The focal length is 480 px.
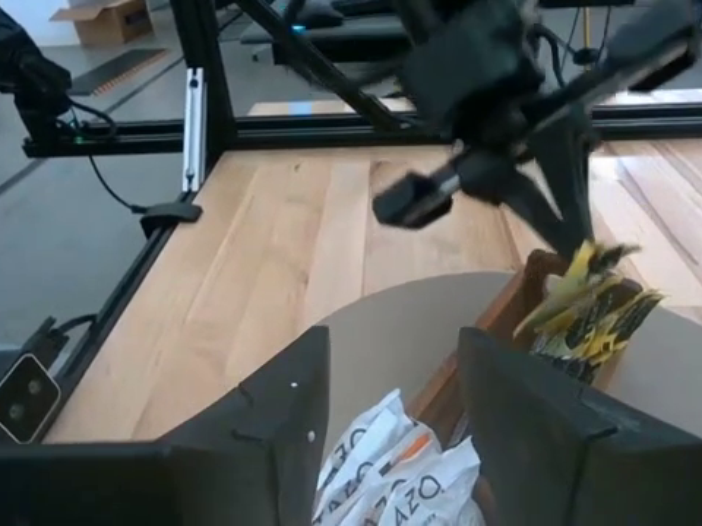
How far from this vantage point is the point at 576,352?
239mm

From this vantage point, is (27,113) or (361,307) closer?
(361,307)

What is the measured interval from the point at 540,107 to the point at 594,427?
220mm

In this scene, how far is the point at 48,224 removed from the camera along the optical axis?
85.34 inches

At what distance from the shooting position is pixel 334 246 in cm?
44.6

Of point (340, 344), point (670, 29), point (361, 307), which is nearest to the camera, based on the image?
point (670, 29)

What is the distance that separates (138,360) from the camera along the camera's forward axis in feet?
1.135

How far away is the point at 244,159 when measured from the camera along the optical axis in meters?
0.609

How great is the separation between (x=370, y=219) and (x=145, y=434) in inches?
11.06

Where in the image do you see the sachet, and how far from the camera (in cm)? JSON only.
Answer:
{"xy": [590, 285], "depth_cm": 24.6}

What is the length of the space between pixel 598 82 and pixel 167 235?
39.8 cm

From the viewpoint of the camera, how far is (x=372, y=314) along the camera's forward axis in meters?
0.368

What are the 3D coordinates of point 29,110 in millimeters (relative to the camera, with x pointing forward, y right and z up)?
(622, -422, 201)

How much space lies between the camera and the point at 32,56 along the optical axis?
58.2cm

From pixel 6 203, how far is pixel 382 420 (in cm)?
279.7

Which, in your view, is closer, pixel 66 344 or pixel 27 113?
pixel 66 344

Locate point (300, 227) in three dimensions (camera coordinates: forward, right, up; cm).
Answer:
(47.5, -5.0, 3.6)

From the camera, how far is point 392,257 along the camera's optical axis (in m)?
0.426
